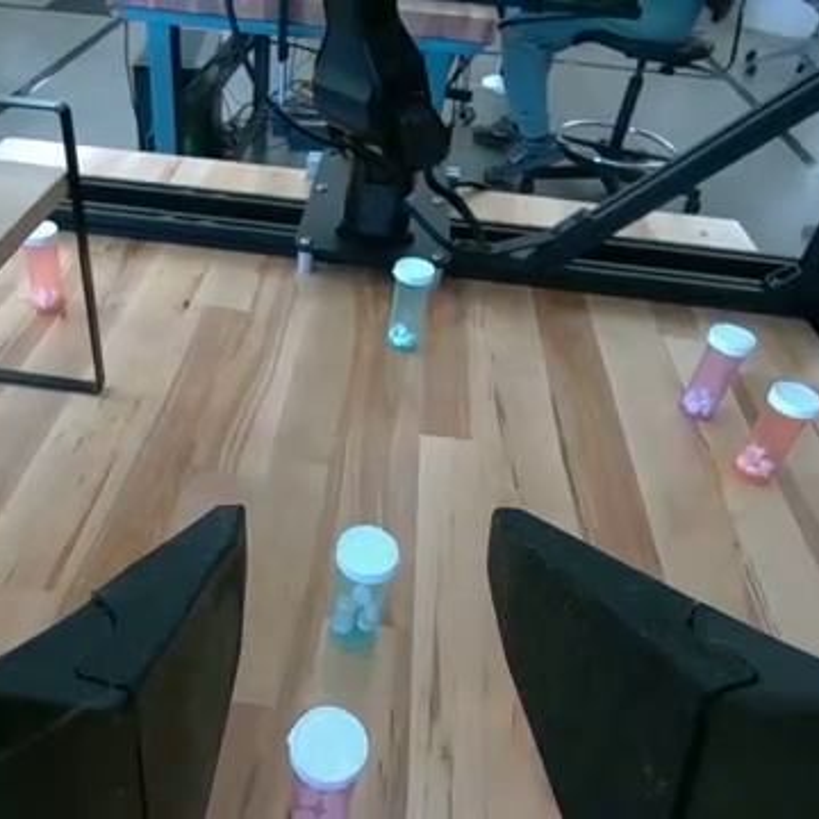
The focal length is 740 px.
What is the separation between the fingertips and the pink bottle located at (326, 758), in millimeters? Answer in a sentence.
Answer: Measured from the fingertips, the pink bottle located at (326, 758) is 163 millimeters away.
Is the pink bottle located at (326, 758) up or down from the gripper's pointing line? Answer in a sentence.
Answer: In the tool frame, pointing straight at the pink bottle located at (326, 758) requires the gripper to move down.
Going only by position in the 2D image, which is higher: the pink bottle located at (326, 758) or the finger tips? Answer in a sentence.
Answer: In the 2D image, the finger tips appear higher than the pink bottle located at (326, 758).
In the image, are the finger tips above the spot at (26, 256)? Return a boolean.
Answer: False.
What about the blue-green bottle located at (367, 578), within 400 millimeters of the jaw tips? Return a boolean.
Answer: true
